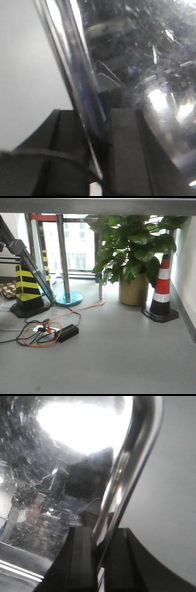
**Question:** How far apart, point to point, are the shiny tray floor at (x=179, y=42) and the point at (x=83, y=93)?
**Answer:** 2.2 in

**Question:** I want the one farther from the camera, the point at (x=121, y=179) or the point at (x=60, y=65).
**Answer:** the point at (x=60, y=65)

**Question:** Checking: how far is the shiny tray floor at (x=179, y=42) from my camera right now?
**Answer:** 5.9 in

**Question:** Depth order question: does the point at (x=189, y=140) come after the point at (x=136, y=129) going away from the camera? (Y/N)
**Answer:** Y

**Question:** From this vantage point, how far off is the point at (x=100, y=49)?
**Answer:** 5.5 in

